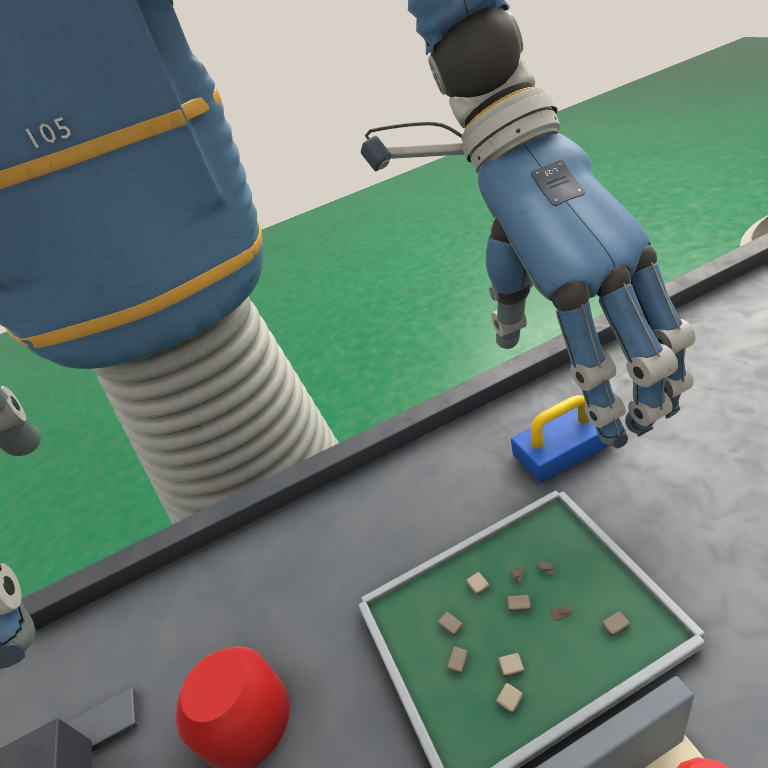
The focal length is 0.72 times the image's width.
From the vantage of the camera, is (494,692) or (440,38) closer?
(494,692)

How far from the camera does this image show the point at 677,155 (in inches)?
126.60

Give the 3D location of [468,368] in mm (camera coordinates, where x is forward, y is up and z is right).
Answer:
(2176, 60, 328)

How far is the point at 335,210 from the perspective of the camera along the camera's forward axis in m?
3.823

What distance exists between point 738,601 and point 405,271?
2.576m

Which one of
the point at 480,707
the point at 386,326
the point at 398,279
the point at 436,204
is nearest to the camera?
the point at 480,707

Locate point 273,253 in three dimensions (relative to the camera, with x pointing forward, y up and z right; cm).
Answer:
(350.2, 81.6, -69.1)

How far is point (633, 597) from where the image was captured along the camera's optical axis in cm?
46.8

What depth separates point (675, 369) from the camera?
46.0cm

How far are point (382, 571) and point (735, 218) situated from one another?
2.732m

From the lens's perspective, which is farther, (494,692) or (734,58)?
(734,58)

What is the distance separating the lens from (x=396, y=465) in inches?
25.95

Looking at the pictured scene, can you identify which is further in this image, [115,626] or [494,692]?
[115,626]

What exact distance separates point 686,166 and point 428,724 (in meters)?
3.435

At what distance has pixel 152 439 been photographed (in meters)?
1.041

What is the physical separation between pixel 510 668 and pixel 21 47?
34.39 inches

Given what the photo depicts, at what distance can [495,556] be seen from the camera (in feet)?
1.730

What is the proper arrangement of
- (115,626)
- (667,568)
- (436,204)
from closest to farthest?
(667,568)
(115,626)
(436,204)

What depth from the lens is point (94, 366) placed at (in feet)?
2.933

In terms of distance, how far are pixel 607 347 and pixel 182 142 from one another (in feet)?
2.170

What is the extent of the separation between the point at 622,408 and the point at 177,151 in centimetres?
70.1

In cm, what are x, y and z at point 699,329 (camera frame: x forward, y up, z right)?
(71.7, 7.0, 40.4)

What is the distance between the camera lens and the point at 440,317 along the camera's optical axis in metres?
2.499
